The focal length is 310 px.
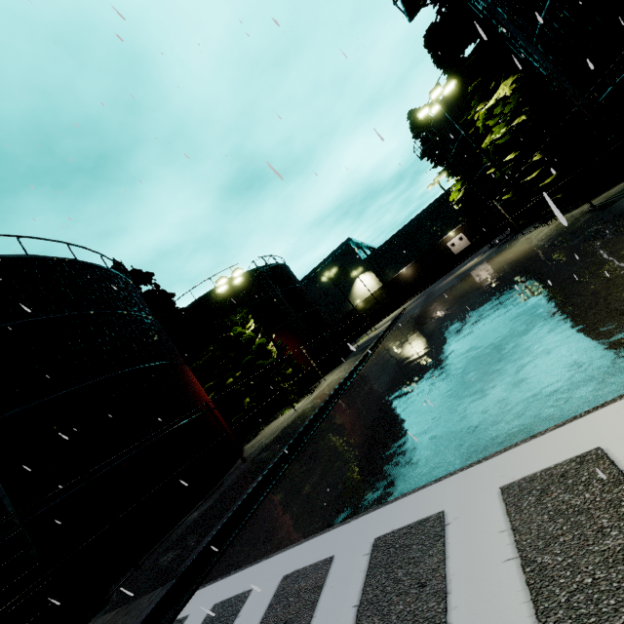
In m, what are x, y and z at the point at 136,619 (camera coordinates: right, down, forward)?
(-2.71, 4.77, 4.84)

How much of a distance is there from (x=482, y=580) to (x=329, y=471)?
13.5 feet

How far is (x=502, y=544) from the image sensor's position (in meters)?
2.25

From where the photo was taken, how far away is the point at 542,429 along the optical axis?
305 cm

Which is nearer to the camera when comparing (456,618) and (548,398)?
(456,618)

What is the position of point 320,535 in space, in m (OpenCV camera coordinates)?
(0.11, 2.91, 4.06)

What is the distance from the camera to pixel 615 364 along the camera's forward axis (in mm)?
3199

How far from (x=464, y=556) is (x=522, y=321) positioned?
5255 mm

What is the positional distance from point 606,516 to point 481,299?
34.4ft

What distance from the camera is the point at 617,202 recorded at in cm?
998

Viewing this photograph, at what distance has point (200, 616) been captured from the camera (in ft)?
14.0

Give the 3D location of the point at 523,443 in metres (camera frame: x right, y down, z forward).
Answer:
(2.07, 1.29, 3.07)

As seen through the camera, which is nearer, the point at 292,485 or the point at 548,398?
the point at 548,398

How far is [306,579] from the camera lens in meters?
3.42

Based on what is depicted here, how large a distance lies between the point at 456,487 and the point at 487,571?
3.35 feet

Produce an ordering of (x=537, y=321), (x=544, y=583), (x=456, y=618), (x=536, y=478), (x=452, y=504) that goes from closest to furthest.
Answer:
(x=544, y=583) < (x=456, y=618) < (x=536, y=478) < (x=452, y=504) < (x=537, y=321)

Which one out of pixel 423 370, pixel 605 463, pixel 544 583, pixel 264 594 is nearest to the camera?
pixel 544 583

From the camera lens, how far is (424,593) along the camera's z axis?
7.61 feet

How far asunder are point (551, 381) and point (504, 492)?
1.72 meters

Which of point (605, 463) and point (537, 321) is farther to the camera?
point (537, 321)

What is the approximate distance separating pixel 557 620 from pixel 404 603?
42.7 inches

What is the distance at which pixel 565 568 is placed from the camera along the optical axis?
1.85m

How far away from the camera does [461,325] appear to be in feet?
31.9
